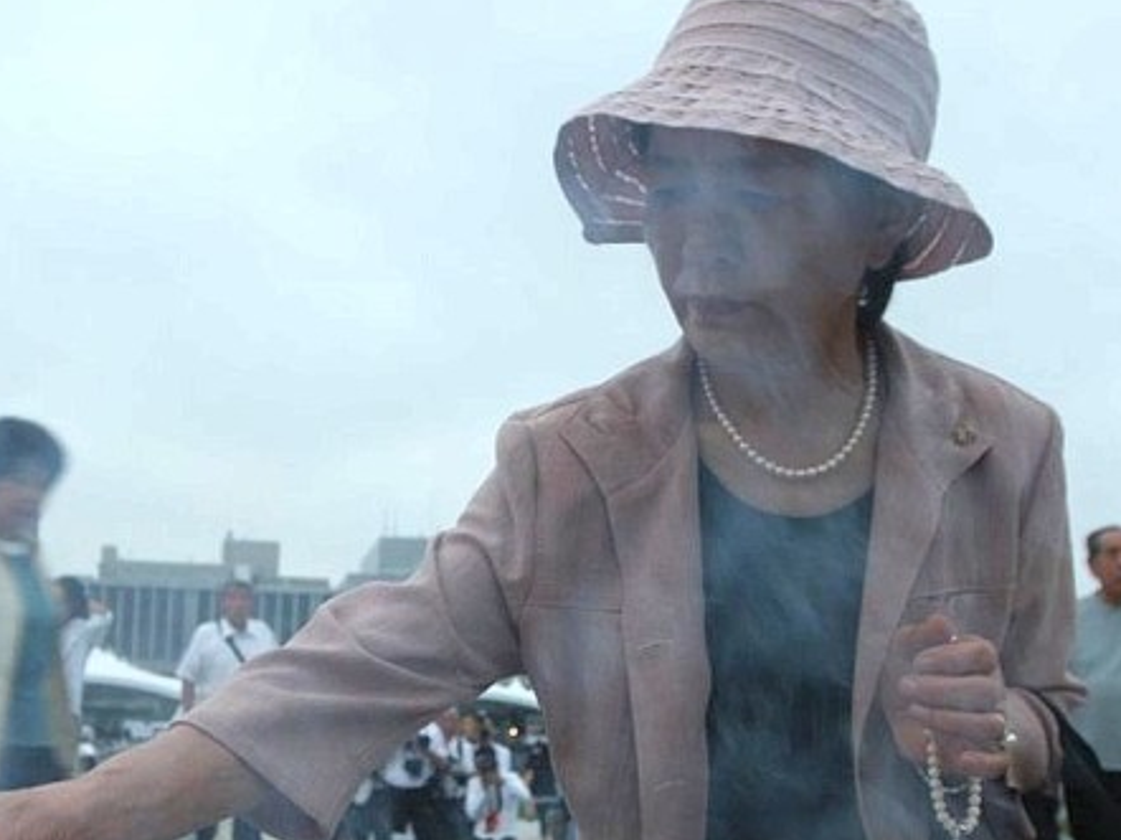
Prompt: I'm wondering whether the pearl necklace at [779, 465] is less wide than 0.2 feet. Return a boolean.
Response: False

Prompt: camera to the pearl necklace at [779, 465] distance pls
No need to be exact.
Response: 5 feet, roughly.

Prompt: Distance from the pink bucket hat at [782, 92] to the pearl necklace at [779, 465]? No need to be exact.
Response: About 1 foot, straight-line.

